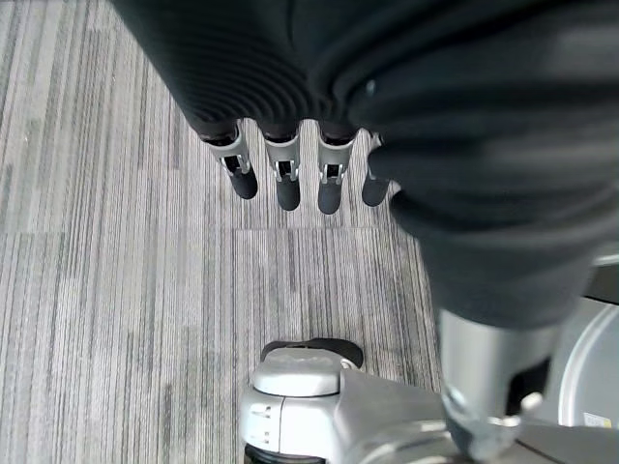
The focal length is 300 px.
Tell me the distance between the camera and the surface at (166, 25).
~0.061 meters.
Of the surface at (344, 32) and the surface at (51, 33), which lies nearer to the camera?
The surface at (344, 32).
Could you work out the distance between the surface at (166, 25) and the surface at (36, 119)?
~0.798 meters.
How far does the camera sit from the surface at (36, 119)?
~0.609 meters.
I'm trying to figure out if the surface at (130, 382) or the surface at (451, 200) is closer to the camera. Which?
The surface at (451, 200).
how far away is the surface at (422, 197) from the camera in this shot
~0.057 meters.
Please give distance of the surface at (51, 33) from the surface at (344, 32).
~0.945 meters.
